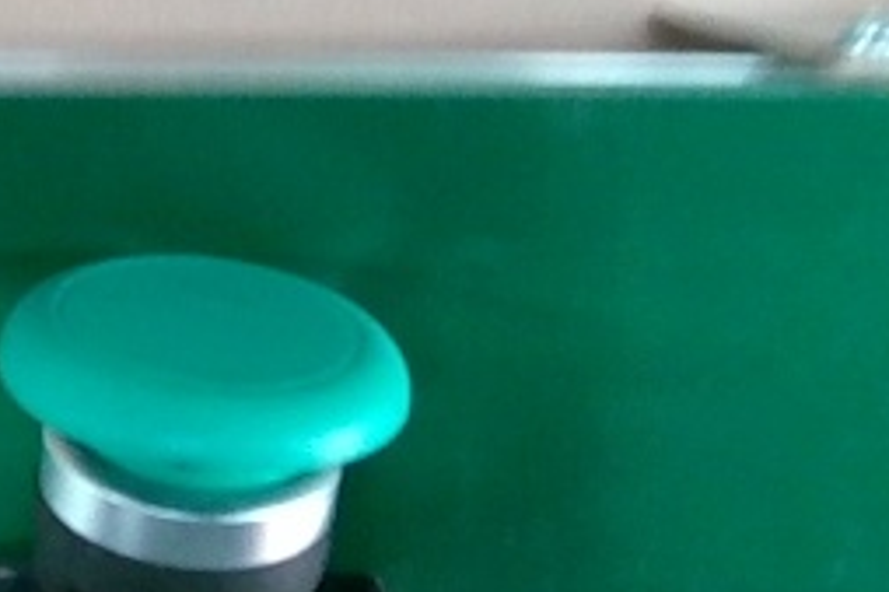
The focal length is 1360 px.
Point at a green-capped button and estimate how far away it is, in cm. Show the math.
Position in the image: (222, 380)
Edges: (1, 376), (407, 376)
Size in pixels = 407 - 1 = 406 px
Actual size ≈ 4.0 cm
Distance = focal length × actual size / size in pixels = 1360 × 4.0 / 406 = 13.4 cm
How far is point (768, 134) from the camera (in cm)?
14.4
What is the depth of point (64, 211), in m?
0.150
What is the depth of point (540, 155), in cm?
14.6
